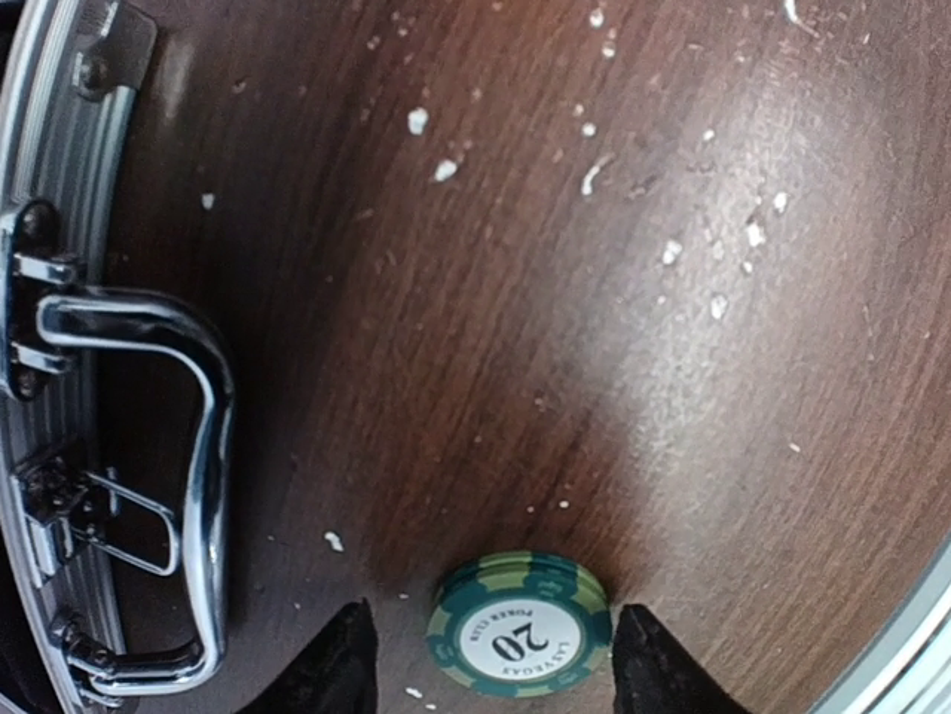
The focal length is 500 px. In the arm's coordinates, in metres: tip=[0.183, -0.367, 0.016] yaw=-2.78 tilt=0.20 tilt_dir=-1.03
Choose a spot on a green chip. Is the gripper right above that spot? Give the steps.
Green chip: pixel (520, 625)
Spot straight below the gripper: (493, 627)
Error right in the image ≈ 0.006 m
Error up in the image ≈ 0.001 m
Image right, in the arm's axes = (cos(yaw), sin(yaw)) = (cos(-2.78), sin(-2.78)) = (-0.935, -0.354)
Image up, in the arm's axes = (-sin(yaw), cos(yaw)) = (0.354, -0.935)
Move = error right · image right + error up · image up = 0.006 · (-0.935, -0.354) + 0.001 · (0.354, -0.935) = (-0.005, -0.003) m
Target = tip + move = (0.183, -0.367) + (-0.005, -0.003) = (0.178, -0.370) m
Distance to move = √((-0.005)² + (-0.003)²) = 0.006 m
Lined up (within 0.02 m)? 0.006 < 0.02, so yes
